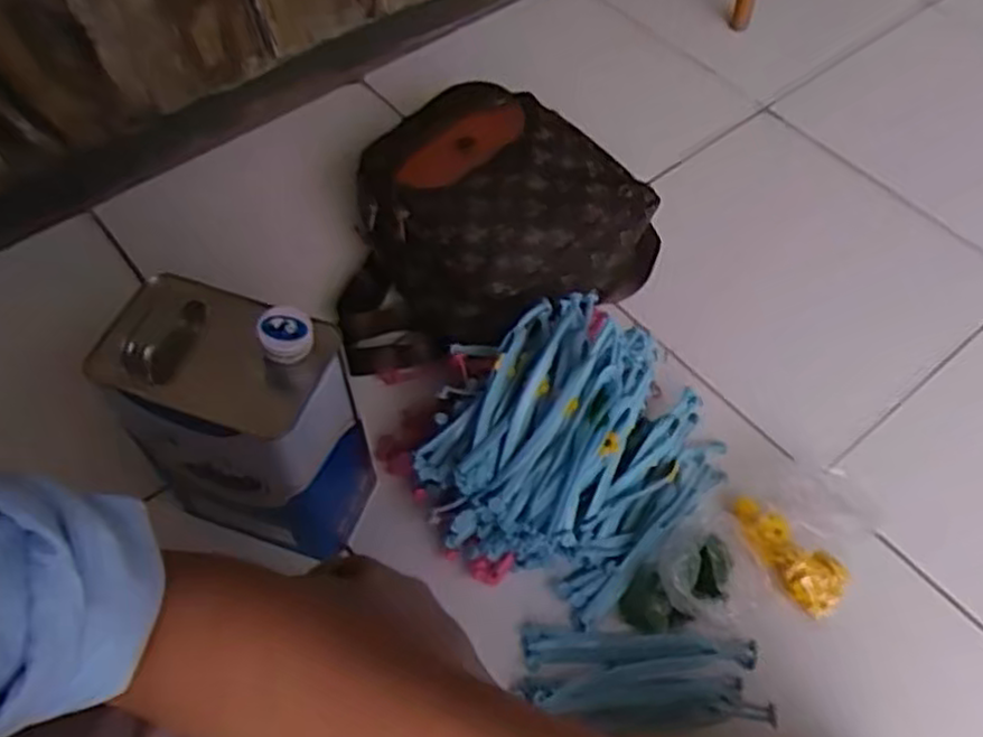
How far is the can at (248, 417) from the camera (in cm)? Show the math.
Edges: (84, 364), (373, 468)
True span ≈ 25.3 cm
Apparent span = √((373 - 84)² + (468 - 364)²) = 307 px
Focal length ≈ 810 px
Distance from the camera = focal length × true span / apparent span = 810 × 25.3 / 307 = 66.8 cm
